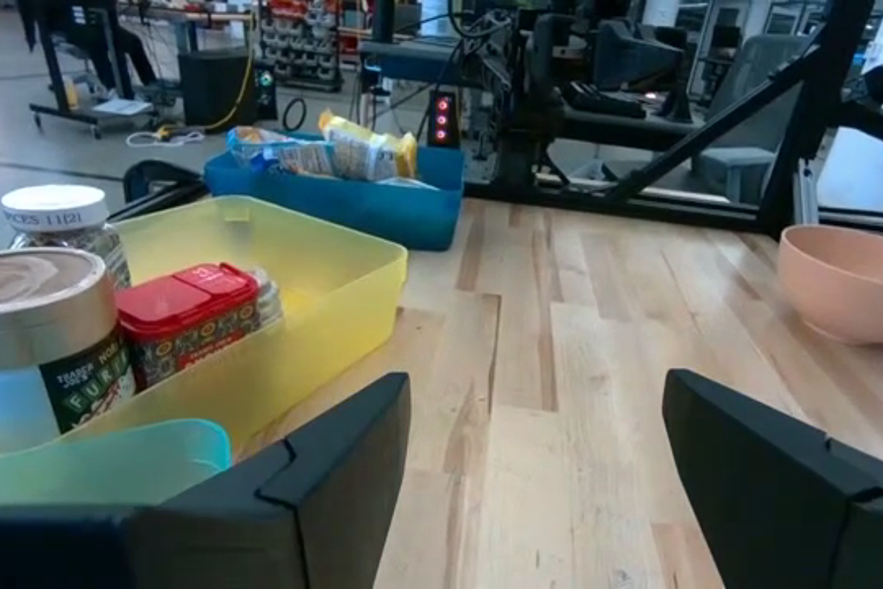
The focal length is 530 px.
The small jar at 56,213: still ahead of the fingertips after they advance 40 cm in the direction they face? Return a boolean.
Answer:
False
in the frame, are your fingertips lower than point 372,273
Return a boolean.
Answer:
True.
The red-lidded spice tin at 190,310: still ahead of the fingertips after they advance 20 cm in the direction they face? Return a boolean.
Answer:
False
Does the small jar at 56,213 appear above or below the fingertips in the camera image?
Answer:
In the camera image, the small jar at 56,213 is above the fingertips.
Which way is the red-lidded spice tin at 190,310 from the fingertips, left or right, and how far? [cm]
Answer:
Approximately 15 cm left.
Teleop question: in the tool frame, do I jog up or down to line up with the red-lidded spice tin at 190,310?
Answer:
Move the gripper down.
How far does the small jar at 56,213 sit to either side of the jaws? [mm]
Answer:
My estimate is 241 mm left.
